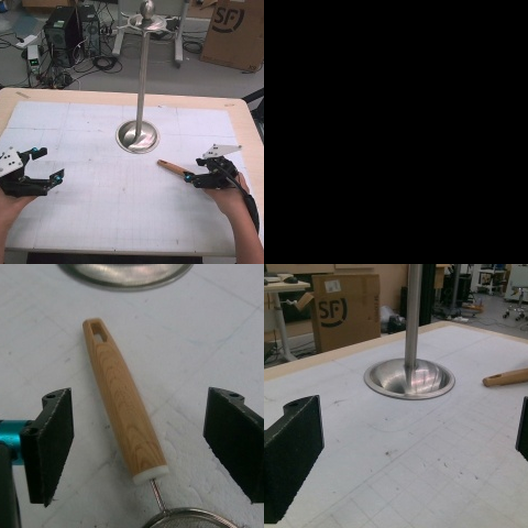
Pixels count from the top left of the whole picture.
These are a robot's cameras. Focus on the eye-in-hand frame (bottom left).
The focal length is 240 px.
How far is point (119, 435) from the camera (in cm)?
13.0
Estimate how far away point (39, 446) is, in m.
0.07
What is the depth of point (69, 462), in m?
0.14
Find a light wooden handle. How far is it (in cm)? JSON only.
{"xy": [123, 407], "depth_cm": 13.3}
